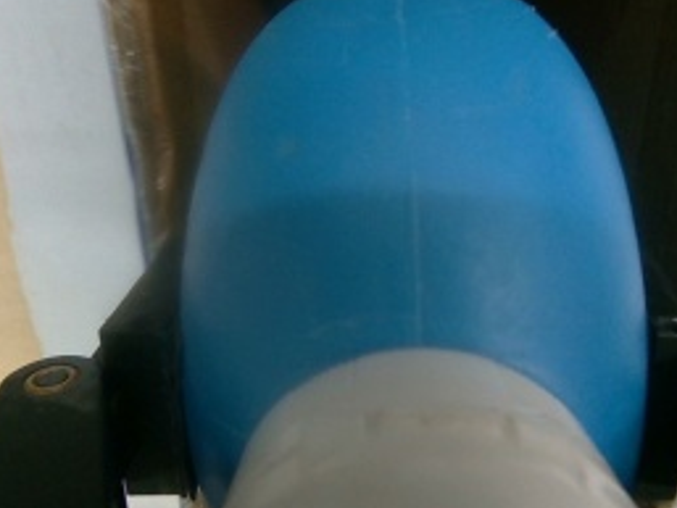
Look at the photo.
[INFO] true distance the blue bottle @ [412, 161] to the surface at [464, 122] (mm): 9
[INFO] the surface at [190, 464] distance from lens (mm): 80
[INFO] the surface at [464, 122] z-depth (mm): 72
[INFO] distance camera to the blue bottle @ [412, 161] (mm): 70
[INFO] depth to the surface at [109, 254] (mm): 282
